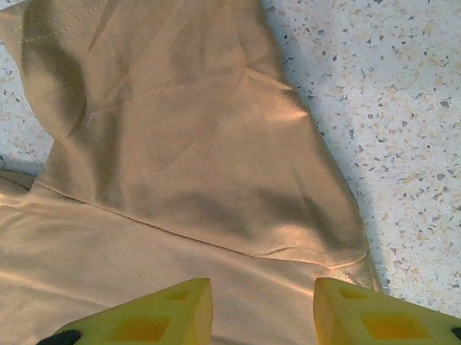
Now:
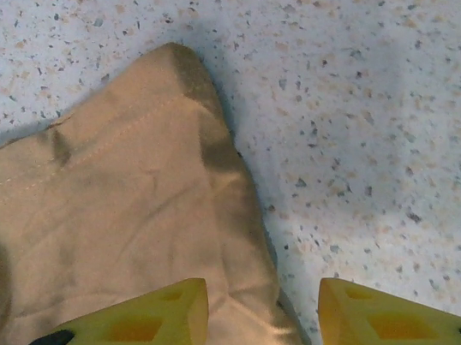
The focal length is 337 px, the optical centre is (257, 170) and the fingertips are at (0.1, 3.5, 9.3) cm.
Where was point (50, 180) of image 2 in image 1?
[108, 3]
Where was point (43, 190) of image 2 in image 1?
[102, 12]
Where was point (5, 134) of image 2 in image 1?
out of view
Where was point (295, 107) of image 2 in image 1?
out of view
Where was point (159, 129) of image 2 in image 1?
out of view
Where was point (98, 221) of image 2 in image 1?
[147, 33]
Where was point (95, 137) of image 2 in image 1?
out of view
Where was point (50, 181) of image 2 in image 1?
[108, 4]
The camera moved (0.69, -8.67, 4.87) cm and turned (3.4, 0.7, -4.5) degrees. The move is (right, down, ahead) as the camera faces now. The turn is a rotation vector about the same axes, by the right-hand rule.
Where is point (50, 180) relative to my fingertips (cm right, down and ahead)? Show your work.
In image 1: (108, 3)
Lens distortion: small
Corrected for the turn = (108, 3) rotated by (-3.4, -0.7, 4.5) degrees = (120, 15)
Shift in y = 15 − 180 = -165 px
Pixels from centre = 15 − 170 = -155 px
Depth = (focal length × move down − pixels from centre × move ahead) ÷ shift = (337 × (-8.67) − (-155) × 4.87) ÷ (-165) = (-2921.79 − (-754.85)) ÷ (-165) = -2166.94 ÷ (-165) = 13.1 cm
Right of the camera = (x − centre x) × depth ÷ focal length = (50 − 257) × 13.1 ÷ 337 = -8.0 cm
Down from the camera = (y − centre y) × depth ÷ focal length = (180 − 170) × 13.1 ÷ 337 = 0.4 cm
Offset = (right, down, depth) − fingertips = (-8.0, 0.4, 13.1) − (0.1, 3.5, 9.3) = (-8.1, -3.1, 3.8) cm
Between the fingers? no
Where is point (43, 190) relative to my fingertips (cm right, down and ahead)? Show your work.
In image 1: (102, 12)
Lens distortion: small
Corrected for the turn = (102, 12) rotated by (-3.4, -0.7, 4.5) degrees = (113, 24)
Shift in y = 24 − 190 = -166 px
Pixels from centre = 24 − 170 = -146 px
Depth = (focal length × move down − pixels from centre × move ahead) ÷ shift = (337 × (-8.67) − (-146) × 4.87) ÷ (-166) = (-2921.79 − (-711.02)) ÷ (-166) = -2210.77 ÷ (-166) = 13.3 cm
Right of the camera ≈ -8.6 cm
Down from the camera ≈ 0.8 cm
Offset = (right, down, depth) − fingertips = (-8.6, 0.8, 13.3) − (0.1, 3.5, 9.3) = (-8.7, -2.7, 4.0) cm
Between the fingers? no
